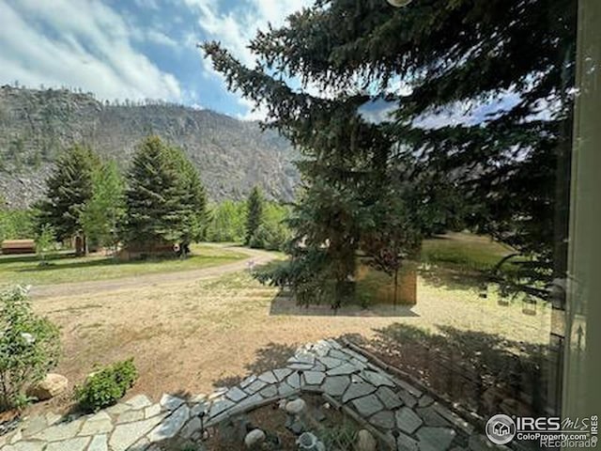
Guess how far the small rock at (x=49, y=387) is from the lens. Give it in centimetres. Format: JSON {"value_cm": 447.2}
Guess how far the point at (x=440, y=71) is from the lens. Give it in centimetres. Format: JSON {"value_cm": 286.3}
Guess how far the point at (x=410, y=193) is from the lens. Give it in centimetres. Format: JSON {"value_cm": 292.2}
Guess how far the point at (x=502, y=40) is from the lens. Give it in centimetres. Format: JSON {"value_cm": 246.8}
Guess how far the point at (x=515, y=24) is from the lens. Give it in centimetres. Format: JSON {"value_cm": 236.5}
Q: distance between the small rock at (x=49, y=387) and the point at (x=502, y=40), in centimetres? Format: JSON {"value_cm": 609.0}
